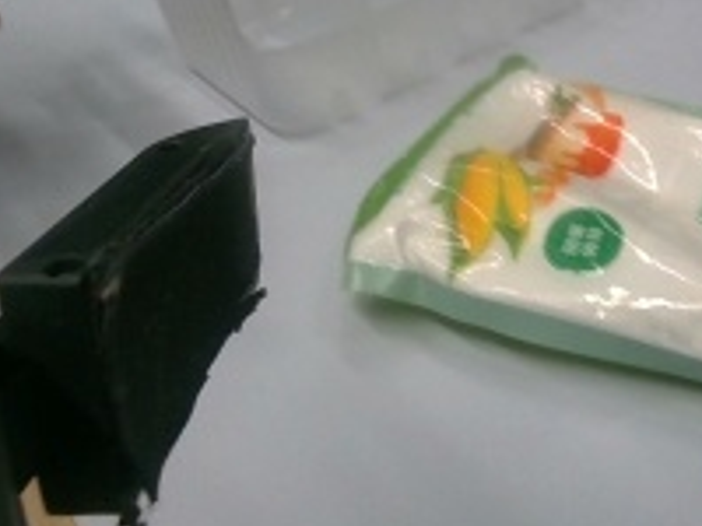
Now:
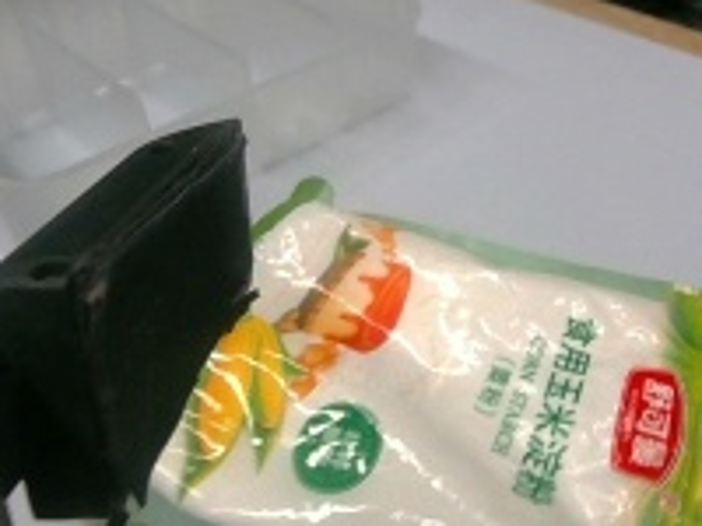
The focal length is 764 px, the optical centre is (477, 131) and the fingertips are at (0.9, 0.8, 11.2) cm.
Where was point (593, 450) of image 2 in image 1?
out of view
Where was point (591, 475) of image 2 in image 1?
out of view
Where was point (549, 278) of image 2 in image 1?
out of view
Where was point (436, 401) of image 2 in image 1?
[661, 214]
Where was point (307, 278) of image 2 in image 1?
[528, 125]
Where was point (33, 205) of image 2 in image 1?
[285, 72]
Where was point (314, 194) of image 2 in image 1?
[520, 66]
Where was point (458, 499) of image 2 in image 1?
[695, 283]
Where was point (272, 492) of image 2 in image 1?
[530, 275]
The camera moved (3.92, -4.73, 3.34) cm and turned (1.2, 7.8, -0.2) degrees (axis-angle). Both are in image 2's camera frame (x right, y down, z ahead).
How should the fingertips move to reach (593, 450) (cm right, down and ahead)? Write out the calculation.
Same point in image 1: out of view, so can't triangulate
Depth by eye ≈ 21.8 cm
Right of the camera = (x - centre x) × depth / focal length = (593 - 477) × 21.8 / 764 = 3.3 cm
Down from the camera = (y - centre y) × depth / focal length = (450 - 131) × 21.8 / 764 = 9.1 cm
Offset = (right, down, depth) - fingertips = (3.3, 9.1, 21.8) - (0.9, 0.8, 11.2) = (2.4, 8.3, 10.6) cm
Between the fingers? no
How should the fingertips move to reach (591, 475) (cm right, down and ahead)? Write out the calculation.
Same point in image 1: out of view, so can't triangulate
Depth by eye ≈ 21.3 cm
Right of the camera = (x - centre x) × depth / focal length = (591 - 477) × 21.3 / 764 = 3.2 cm
Down from the camera = (y - centre y) × depth / focal length = (475 - 131) × 21.3 / 764 = 9.6 cm
Offset = (right, down, depth) - fingertips = (3.2, 9.6, 21.3) - (0.9, 0.8, 11.2) = (2.3, 8.8, 10.1) cm
Between the fingers? no
